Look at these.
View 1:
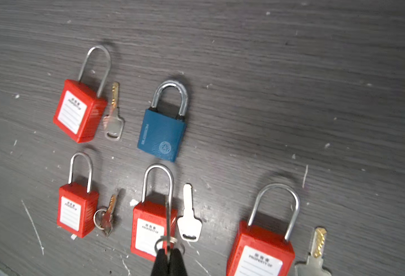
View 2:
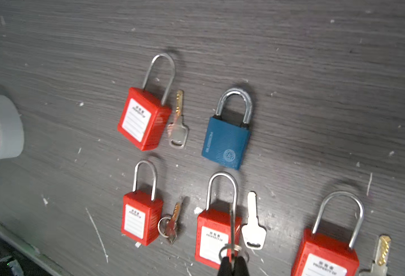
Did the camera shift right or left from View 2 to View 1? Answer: Right.
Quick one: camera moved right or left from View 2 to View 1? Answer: Right.
